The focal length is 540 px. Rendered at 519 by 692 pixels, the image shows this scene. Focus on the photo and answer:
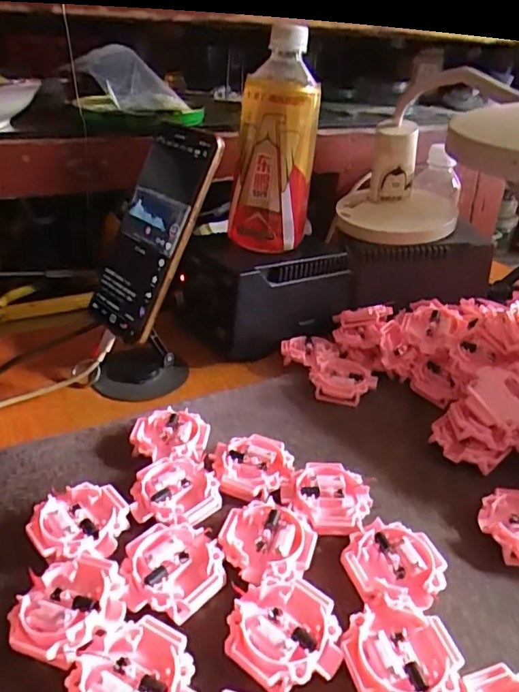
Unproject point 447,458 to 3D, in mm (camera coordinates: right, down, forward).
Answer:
(135, 81, 390)

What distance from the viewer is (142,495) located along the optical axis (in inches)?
12.93

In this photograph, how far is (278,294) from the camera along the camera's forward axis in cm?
49.1

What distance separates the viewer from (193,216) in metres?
0.404

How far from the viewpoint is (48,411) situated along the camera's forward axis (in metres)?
0.431

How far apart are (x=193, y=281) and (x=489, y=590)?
0.349 m

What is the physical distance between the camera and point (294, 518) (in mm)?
318

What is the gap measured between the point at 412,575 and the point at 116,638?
0.508 feet

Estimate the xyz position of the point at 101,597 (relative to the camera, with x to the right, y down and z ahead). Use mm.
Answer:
(-76, 121, 261)

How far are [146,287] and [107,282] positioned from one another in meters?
0.054

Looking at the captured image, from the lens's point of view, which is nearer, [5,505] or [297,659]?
[297,659]

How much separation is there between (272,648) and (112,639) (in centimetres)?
7.5

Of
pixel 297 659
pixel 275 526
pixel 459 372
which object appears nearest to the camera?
pixel 297 659

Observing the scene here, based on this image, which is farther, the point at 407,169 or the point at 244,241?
the point at 407,169

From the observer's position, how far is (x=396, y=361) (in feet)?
1.515

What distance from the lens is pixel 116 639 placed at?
0.828 feet

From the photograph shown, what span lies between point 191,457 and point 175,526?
2.42 inches

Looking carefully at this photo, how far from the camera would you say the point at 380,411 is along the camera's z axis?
443 mm

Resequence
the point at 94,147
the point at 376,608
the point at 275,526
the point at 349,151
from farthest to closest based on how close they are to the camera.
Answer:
the point at 349,151, the point at 94,147, the point at 275,526, the point at 376,608

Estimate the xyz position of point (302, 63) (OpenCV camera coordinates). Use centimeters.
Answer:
(3.7, -24.4, 46.7)

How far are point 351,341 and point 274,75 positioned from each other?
0.793 feet

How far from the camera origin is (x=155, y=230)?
0.413 meters

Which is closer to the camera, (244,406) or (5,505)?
(5,505)
